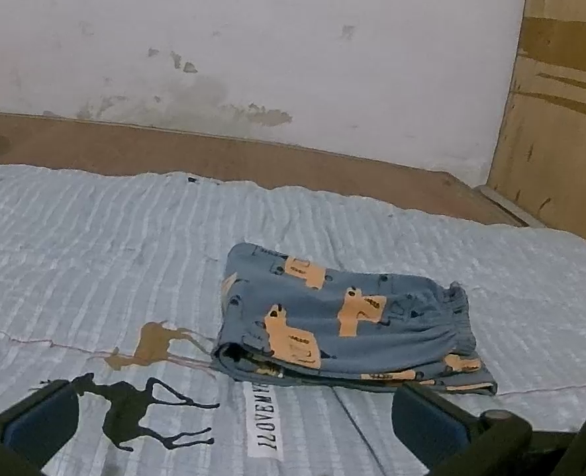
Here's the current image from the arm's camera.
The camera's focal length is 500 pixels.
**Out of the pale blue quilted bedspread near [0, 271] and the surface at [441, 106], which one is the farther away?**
The surface at [441, 106] is the more distant one.

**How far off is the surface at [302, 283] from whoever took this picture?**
467 mm from the camera.

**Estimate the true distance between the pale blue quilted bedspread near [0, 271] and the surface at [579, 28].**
approx 1546 mm

